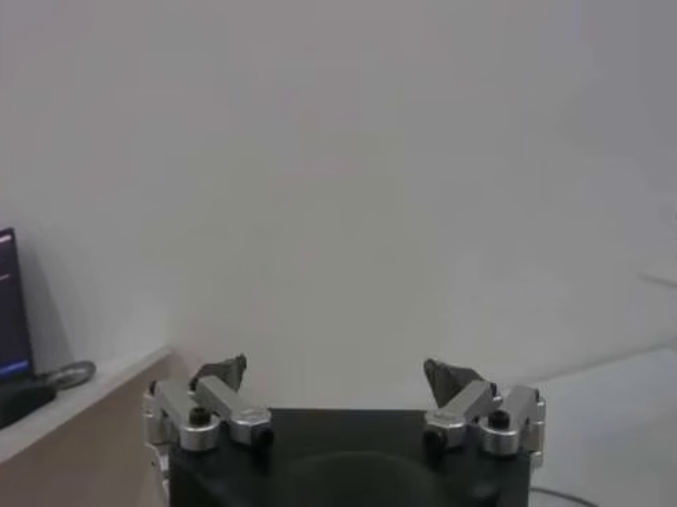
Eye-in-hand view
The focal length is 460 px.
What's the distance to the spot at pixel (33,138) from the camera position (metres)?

0.722 m.

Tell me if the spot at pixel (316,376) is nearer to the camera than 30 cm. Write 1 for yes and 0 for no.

0

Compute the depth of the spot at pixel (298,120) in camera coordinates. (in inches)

26.0 in.

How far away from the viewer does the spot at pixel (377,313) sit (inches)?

26.6 in.

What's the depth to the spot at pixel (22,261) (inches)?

29.4 in.

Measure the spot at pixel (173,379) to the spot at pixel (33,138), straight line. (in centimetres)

45.9 cm.

